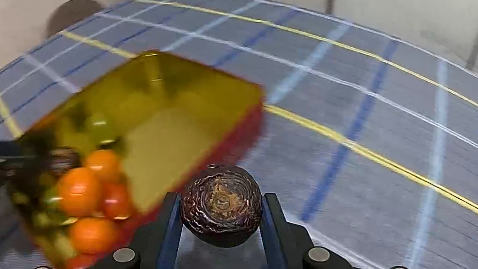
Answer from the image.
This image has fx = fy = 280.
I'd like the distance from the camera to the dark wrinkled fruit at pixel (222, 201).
0.108 meters.

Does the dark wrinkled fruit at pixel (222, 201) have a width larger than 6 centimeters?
No.

